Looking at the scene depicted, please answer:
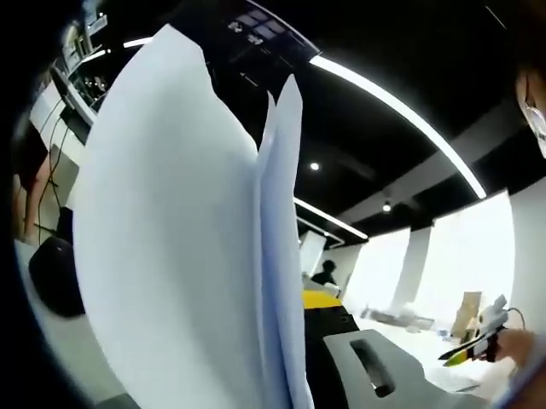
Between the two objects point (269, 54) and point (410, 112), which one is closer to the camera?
point (269, 54)

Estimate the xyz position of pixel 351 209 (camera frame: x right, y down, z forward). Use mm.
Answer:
(1435, 95, 4030)

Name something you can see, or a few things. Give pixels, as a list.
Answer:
- dark bag [55,277]

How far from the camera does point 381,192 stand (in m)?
3.04

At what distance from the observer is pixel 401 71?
3.885ft

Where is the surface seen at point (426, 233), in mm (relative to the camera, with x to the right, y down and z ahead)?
(2661, 564, 2766)

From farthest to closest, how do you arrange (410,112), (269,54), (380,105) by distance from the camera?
(380,105) > (410,112) > (269,54)

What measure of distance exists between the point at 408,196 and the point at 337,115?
1.90 metres

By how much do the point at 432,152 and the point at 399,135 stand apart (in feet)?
1.81

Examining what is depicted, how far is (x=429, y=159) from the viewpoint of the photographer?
1913 millimetres

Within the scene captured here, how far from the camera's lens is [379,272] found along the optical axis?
137.04 inches

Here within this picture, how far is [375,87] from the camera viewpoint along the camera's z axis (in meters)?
1.22

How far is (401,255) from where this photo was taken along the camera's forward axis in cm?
313.7

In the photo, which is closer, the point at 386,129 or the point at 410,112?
the point at 410,112

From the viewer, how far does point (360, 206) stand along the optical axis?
3783mm

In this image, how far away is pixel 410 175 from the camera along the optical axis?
2355mm

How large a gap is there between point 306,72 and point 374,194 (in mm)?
2482

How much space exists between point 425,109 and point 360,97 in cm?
81.3
